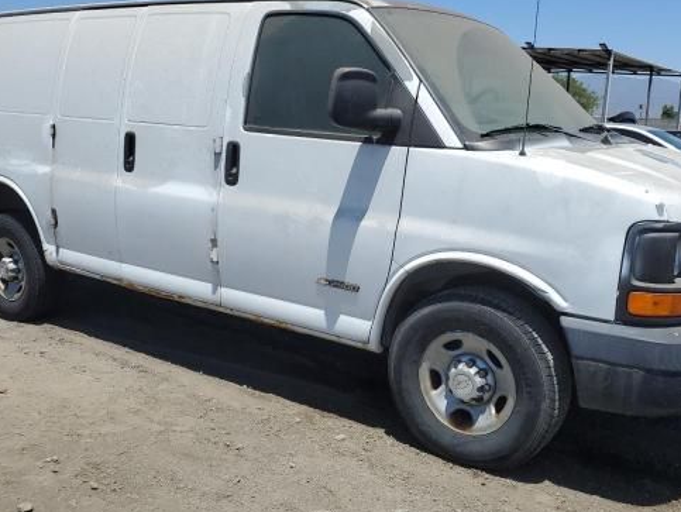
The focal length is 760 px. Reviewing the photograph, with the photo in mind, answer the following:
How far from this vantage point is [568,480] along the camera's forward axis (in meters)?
3.60

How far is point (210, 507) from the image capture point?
3.22m

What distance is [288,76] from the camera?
13.3 ft

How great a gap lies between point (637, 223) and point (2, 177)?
440 cm

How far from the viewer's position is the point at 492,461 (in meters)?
3.54

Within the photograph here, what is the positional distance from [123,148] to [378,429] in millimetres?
2305

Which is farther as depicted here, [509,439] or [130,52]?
[130,52]

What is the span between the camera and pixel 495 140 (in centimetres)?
356

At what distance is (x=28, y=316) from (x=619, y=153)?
431cm

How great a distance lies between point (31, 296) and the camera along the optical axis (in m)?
5.60

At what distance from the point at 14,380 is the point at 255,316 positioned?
1616 mm

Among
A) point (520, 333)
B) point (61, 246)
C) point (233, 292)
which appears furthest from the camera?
point (61, 246)

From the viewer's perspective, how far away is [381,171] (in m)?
3.68

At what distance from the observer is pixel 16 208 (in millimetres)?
5685

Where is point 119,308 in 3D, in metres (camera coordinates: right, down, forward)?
(-1.83, 0.43, 6.29)

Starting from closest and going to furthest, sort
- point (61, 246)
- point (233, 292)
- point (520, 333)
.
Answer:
point (520, 333), point (233, 292), point (61, 246)

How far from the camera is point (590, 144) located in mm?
3976

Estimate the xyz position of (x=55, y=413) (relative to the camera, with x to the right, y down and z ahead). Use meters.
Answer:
(-1.55, 0.86, 4.15)

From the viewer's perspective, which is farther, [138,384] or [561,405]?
[138,384]

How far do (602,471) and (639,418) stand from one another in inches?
31.2

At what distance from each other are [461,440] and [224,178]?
189 cm

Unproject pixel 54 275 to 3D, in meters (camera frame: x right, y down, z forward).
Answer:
(-2.10, 0.15, 5.61)

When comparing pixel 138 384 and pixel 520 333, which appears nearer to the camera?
pixel 520 333
